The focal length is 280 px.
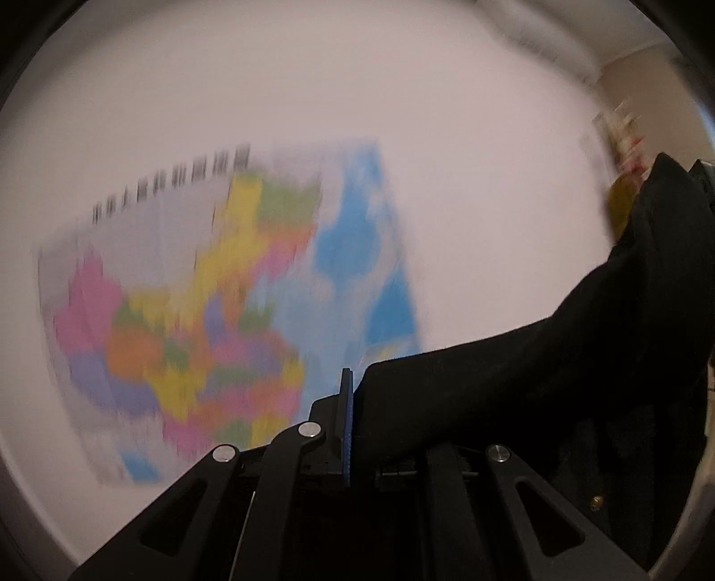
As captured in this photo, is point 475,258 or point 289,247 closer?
point 289,247

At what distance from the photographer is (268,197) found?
1.464ft

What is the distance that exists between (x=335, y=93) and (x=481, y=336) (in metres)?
0.642

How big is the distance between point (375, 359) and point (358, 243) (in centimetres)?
21.9

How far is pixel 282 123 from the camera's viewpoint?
44.7 centimetres

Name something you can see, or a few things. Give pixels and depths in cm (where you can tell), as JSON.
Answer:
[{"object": "black garment", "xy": [558, 357]}, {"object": "coloured wall map", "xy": [214, 304], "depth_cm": 42.9}]

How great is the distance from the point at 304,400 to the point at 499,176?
2.287 feet

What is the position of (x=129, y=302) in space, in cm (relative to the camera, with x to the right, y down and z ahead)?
(-42.7, -0.8, 38.1)

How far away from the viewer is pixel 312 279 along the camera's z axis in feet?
1.557

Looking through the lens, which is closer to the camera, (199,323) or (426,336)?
(199,323)

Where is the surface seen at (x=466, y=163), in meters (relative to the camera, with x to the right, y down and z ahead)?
(0.259, -0.342, 0.555)

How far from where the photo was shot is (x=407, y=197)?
0.521 metres

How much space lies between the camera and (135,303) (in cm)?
38.5

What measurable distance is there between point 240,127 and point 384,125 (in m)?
0.305

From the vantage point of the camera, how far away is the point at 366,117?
1.610ft

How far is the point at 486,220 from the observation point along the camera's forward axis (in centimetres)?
57.2

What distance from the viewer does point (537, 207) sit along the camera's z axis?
0.619 metres
